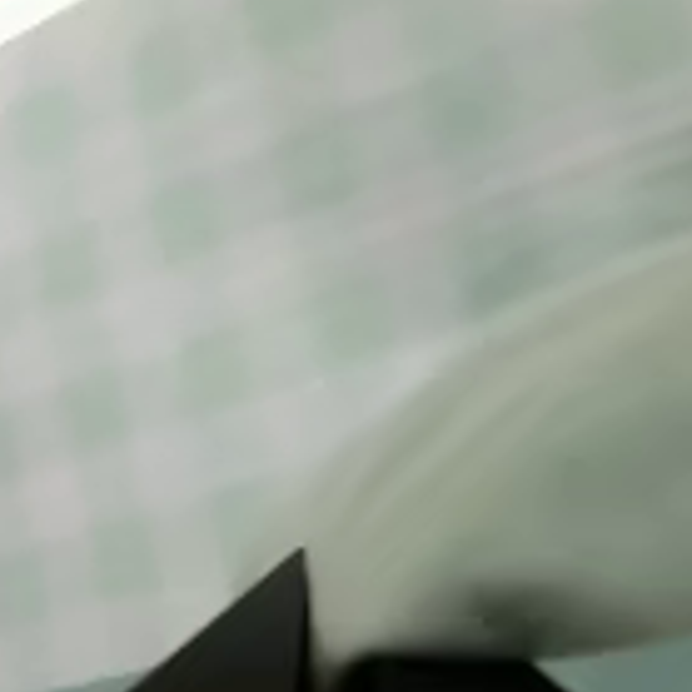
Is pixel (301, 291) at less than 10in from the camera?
No.
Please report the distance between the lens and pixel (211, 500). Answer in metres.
0.588m.
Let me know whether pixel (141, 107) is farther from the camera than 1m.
No.
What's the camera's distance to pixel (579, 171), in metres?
0.509m.
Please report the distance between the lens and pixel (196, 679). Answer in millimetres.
139mm.
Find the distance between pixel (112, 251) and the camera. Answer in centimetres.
61.7cm.
